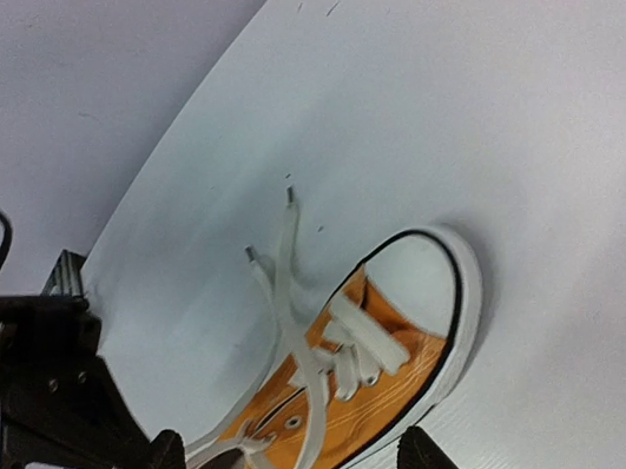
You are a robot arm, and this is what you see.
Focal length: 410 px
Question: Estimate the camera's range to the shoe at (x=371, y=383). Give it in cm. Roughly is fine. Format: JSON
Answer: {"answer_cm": 20}

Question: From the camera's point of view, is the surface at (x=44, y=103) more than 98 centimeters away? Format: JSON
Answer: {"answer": false}

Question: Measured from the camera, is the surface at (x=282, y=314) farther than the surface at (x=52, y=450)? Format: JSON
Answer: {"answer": true}

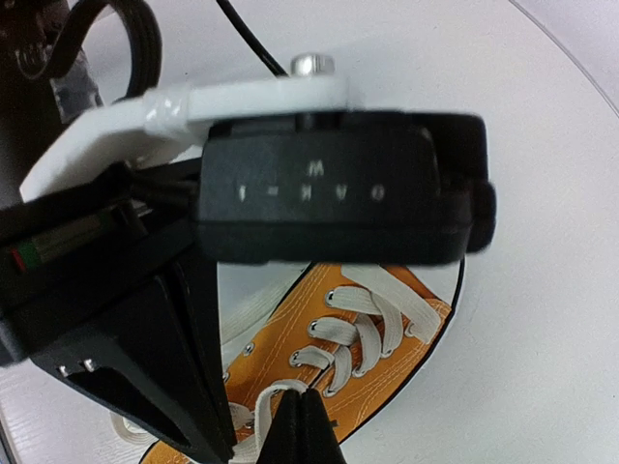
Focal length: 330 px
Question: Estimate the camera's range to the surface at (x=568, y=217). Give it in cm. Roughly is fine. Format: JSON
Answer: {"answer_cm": 22}

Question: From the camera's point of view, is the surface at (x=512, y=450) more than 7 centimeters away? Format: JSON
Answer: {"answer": true}

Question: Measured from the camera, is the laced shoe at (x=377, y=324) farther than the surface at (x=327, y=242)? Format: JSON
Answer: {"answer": true}

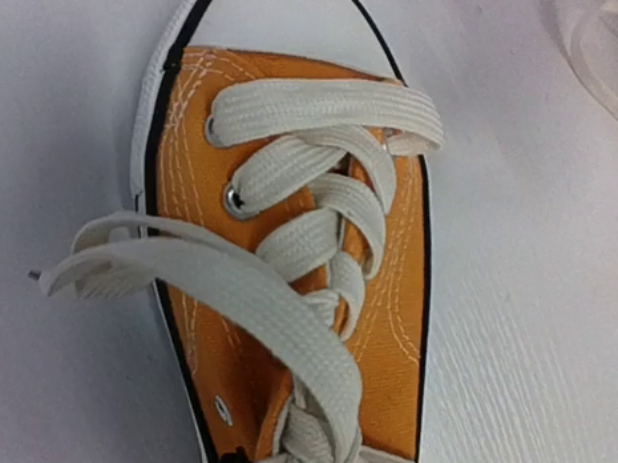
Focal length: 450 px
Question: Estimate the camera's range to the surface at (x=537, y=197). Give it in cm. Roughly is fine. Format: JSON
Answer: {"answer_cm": 17}

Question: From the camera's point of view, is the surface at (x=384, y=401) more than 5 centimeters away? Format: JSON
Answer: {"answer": true}

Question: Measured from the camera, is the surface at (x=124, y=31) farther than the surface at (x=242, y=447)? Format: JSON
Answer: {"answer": true}

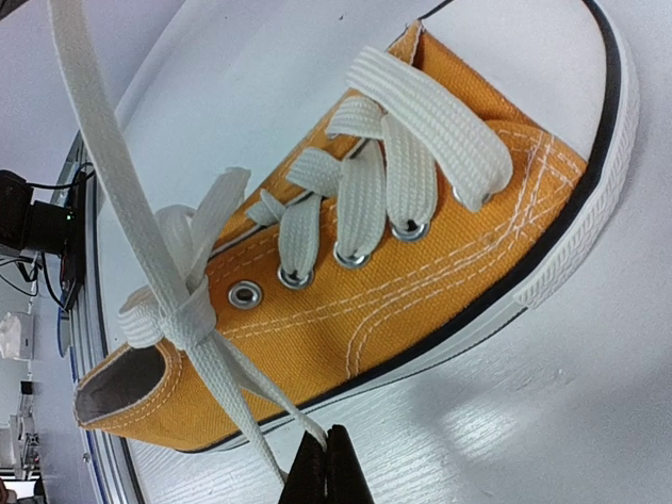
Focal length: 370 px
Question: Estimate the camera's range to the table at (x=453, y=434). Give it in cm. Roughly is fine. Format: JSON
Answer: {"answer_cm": 10}

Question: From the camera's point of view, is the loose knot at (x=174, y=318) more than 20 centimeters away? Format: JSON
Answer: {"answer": false}

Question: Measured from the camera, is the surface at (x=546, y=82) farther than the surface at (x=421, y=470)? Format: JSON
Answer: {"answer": false}

